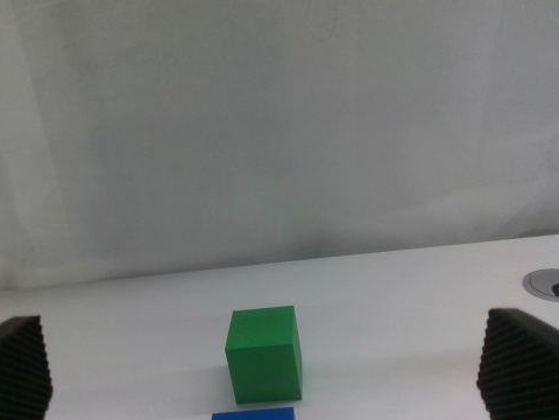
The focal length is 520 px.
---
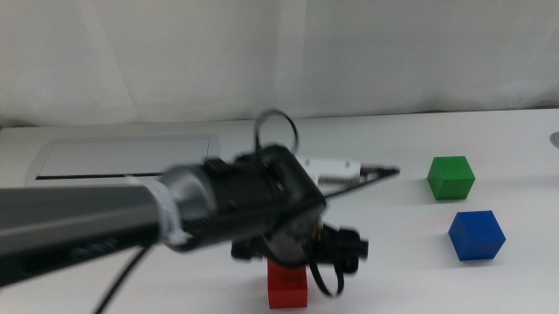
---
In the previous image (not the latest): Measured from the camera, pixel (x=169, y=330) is 50.5 centimetres away.
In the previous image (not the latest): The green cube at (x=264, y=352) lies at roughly 37.3 centimetres from the camera.
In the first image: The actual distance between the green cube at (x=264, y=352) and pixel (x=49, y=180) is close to 34.2 centimetres.
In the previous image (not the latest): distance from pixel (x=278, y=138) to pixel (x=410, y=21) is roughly 17.2 centimetres
